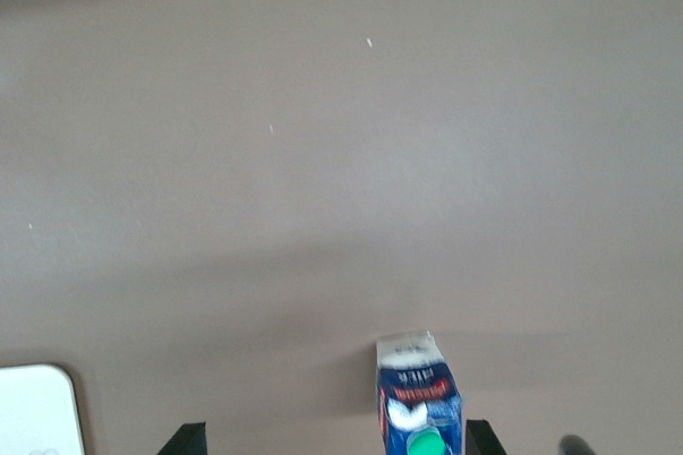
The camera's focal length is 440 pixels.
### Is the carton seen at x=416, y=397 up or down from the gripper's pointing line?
down

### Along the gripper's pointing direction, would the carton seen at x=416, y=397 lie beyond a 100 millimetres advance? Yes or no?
yes

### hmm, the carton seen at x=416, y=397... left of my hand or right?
right

